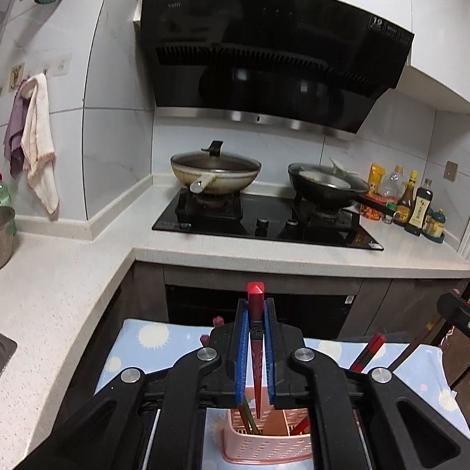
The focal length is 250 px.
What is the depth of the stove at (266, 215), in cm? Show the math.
Actual size ≈ 70.8 cm
Edge pixels: (166, 207), (359, 224)
Apparent size = √((359 - 166)² + (224 - 207)²) = 194 px
Depth = focal length · actual size / apparent size = 250 · 70.8 / 194 = 91.2 cm
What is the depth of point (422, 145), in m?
1.094
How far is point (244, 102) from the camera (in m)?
0.897
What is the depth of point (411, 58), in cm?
56.1
